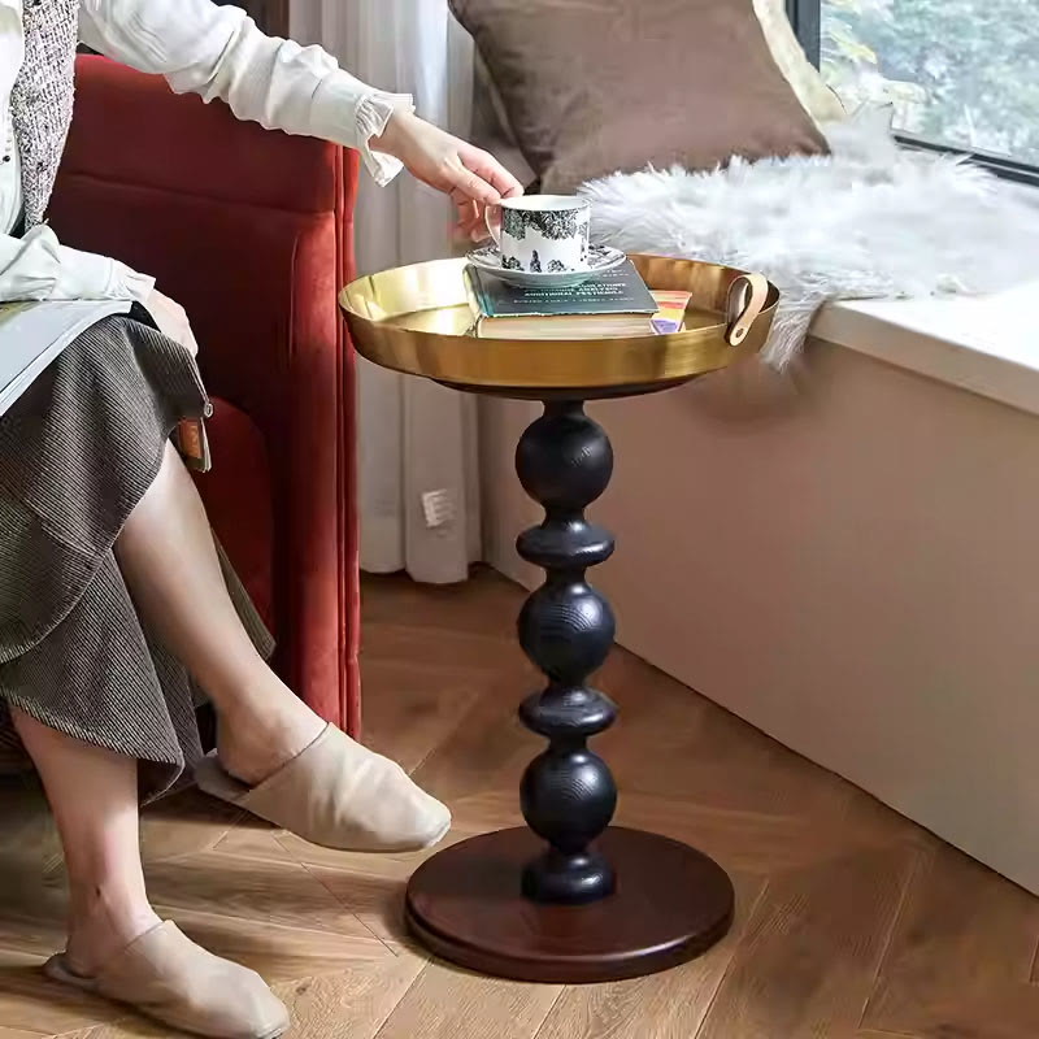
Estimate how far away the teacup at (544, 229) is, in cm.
325.2
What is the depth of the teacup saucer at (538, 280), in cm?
326.5
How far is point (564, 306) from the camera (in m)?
3.167
